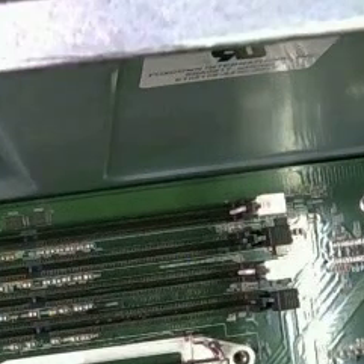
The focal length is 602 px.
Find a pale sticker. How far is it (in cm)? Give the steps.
Position in the image: (239, 61)
Endpoints: (141, 73), (327, 51)
Span in pixels = sqrt((327 - 141)^2 + (73 - 51)^2) = 187 px
Physical span ≈ 3.0 cm
Depth = focal length * physical span / span in pixels = 602 * 3.0 / 187 = 9.7 cm
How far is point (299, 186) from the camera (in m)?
0.206
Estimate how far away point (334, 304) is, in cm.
20.6
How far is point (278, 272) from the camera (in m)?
0.189
